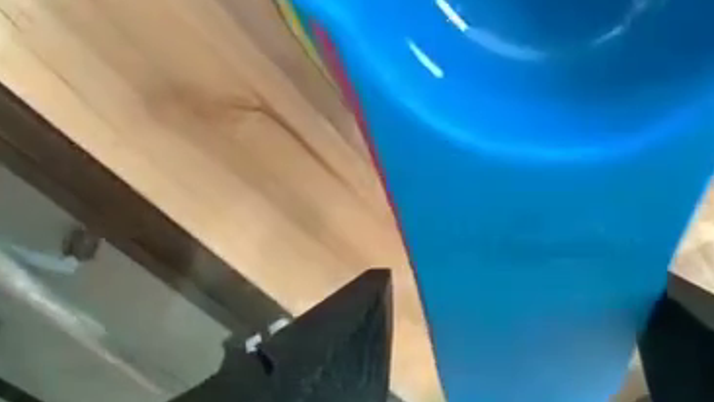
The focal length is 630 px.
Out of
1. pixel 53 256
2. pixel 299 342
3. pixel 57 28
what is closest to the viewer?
pixel 299 342

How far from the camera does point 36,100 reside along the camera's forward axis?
184 mm

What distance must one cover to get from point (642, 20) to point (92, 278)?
8.02 inches

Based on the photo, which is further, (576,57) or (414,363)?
(414,363)

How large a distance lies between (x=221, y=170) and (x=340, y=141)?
0.120 feet

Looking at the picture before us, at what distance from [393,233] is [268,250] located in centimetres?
4.0

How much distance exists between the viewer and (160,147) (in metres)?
0.186

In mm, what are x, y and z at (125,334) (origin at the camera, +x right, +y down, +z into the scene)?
(-79, 47, 238)

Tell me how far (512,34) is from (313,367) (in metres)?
0.041

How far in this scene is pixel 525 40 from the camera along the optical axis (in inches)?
2.49

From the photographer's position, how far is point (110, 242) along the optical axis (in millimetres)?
212

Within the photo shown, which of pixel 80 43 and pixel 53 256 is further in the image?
pixel 53 256

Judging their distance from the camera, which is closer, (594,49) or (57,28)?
(594,49)

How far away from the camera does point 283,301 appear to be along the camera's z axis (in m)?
0.214

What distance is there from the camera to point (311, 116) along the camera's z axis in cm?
17.1

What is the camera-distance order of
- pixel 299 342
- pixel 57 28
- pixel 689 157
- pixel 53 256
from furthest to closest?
pixel 53 256 → pixel 57 28 → pixel 299 342 → pixel 689 157

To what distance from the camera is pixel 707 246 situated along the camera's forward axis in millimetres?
177

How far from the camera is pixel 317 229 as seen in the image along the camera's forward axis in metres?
0.194

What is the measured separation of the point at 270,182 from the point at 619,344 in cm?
11.7

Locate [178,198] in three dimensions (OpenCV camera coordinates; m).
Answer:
(-0.051, -0.001, 0.196)

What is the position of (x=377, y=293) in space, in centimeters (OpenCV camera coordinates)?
(0.3, 1.3, 9.3)

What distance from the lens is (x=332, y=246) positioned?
197mm

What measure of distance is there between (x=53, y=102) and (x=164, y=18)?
0.143 feet
